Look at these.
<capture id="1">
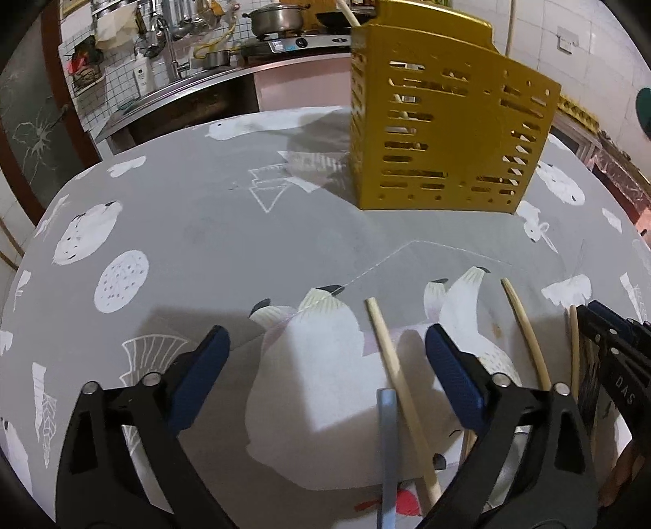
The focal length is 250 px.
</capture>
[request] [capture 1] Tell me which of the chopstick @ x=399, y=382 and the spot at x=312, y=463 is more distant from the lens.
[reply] chopstick @ x=399, y=382
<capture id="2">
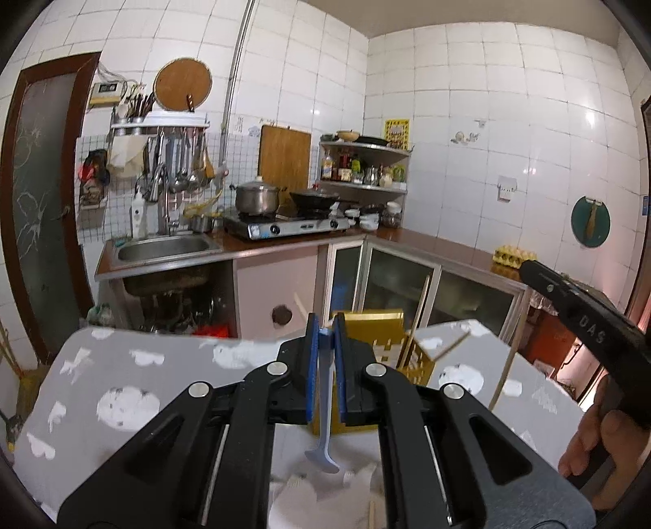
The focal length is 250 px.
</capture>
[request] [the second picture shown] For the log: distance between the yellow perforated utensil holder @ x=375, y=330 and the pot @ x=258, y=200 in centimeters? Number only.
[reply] 109
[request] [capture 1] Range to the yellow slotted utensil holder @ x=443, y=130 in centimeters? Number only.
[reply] 13
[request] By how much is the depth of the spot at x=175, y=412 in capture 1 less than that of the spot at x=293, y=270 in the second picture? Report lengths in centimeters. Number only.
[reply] 132
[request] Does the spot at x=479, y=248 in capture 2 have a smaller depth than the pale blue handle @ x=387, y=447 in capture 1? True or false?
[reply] False
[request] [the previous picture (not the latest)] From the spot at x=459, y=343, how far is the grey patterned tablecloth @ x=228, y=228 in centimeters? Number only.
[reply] 17
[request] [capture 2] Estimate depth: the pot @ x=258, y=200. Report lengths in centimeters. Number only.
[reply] 126
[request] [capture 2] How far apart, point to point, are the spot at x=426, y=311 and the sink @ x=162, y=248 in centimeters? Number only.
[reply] 147
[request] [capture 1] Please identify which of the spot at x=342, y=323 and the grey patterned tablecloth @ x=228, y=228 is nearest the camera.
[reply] spot at x=342, y=323
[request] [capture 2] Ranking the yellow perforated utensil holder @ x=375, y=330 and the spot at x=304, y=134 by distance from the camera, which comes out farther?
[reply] spot at x=304, y=134
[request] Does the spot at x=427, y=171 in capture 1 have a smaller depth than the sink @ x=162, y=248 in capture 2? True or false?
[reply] True
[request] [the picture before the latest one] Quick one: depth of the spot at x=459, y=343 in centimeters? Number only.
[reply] 12
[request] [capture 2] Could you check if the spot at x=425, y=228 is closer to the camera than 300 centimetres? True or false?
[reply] True
